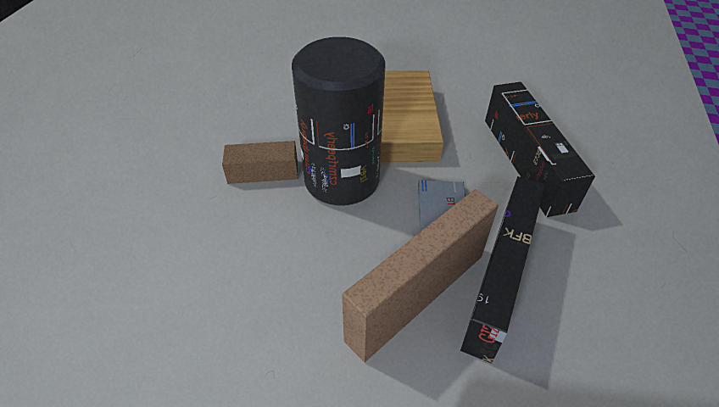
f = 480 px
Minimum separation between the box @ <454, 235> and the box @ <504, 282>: 0.006 meters
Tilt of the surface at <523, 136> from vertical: 1 degree
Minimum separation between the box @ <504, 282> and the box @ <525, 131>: 0.014 meters
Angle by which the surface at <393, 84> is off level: 0 degrees
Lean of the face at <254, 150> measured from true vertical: 90 degrees
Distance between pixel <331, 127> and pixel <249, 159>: 0.101 meters
